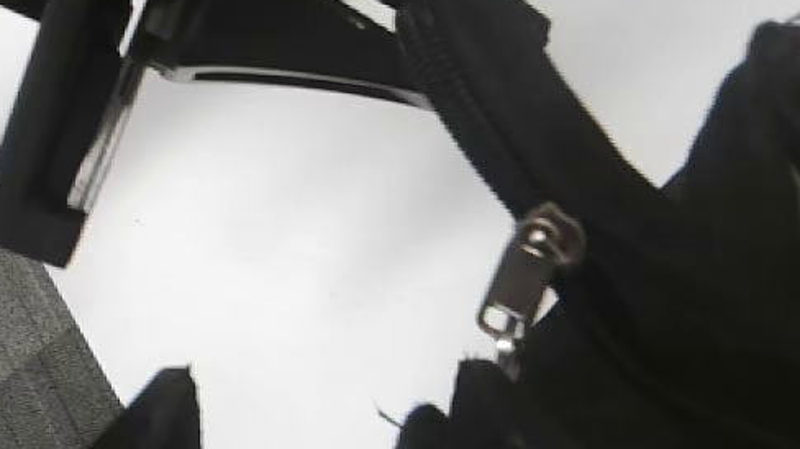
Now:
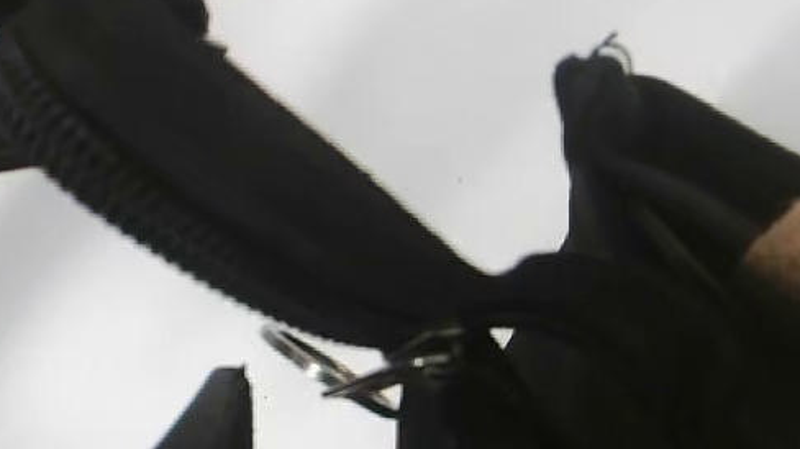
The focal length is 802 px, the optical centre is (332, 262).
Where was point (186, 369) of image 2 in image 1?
[256, 254]
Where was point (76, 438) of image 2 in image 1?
[141, 294]
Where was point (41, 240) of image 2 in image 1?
[141, 111]
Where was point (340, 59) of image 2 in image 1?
hidden
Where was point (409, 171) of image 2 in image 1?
hidden
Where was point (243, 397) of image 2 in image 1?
on the gripper
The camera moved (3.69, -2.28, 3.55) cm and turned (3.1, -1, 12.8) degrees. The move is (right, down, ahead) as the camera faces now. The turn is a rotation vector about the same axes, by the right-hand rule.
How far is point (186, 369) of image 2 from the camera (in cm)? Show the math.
In image 1: (256, 254)
Lens distortion: small
Corrected for the turn = (256, 254) rotated by (-3.1, 1, -12.8) degrees = (275, 313)
Shift in x = 275 - 186 = 89 px
Pixels from centre = 275 - 332 = -57 px
Depth = (focal length × move right - pixels from centre × move ahead) / shift = (802 × 3.69 - (-57) × 3.55) / 89 = (2959.38 - (-202.35)) / 89 = 3161.73 / 89 = 35.5 cm
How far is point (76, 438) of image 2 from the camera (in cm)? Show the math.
In image 1: (141, 294)
Lens distortion: small
Corrected for the turn = (141, 294) rotated by (-3.1, 1, -12.8) degrees = (171, 377)
Shift in x = 171 - 76 = 95 px
Pixels from centre = 171 - 332 = -161 px
Depth = (focal length × move right - pixels from centre × move ahead) / shift = (802 × 3.69 - (-161) × 3.55) / 95 = (2959.38 - (-571.55)) / 95 = 3530.93 / 95 = 37.2 cm
